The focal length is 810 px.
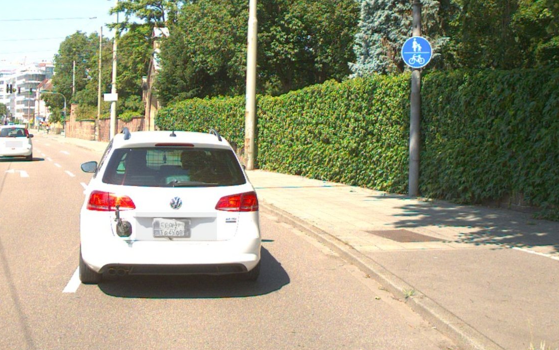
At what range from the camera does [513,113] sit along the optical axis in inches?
551

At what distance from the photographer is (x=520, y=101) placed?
13811 millimetres

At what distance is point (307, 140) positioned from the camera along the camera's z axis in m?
22.8

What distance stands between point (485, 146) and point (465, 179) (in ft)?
2.21

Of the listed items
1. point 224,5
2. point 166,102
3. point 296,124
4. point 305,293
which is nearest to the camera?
point 305,293

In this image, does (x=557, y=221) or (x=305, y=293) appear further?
(x=557, y=221)

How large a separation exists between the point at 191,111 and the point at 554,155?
23770 millimetres

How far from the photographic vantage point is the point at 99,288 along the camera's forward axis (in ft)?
24.0

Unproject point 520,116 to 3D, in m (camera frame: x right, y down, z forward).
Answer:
(4.02, -0.94, 13.90)

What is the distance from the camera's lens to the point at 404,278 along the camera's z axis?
7.92m

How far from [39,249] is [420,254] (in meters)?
4.48

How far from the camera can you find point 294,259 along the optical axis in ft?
30.2

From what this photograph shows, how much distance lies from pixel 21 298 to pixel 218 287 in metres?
1.76

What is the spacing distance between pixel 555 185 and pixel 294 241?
4.71 metres

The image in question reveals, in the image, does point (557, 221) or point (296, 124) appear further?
point (296, 124)

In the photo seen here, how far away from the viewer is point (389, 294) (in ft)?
24.3

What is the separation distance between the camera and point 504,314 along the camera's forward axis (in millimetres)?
6513

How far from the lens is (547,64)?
43.3 ft

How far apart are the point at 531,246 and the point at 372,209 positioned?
4529 millimetres

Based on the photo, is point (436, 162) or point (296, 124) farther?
point (296, 124)

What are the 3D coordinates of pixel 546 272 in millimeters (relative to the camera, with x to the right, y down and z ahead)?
(2590, 893, 8172)

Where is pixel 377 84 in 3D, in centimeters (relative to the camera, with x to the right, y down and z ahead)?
(220, -192, 1826)

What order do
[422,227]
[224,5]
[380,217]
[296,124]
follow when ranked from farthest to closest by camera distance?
[224,5] → [296,124] → [380,217] → [422,227]
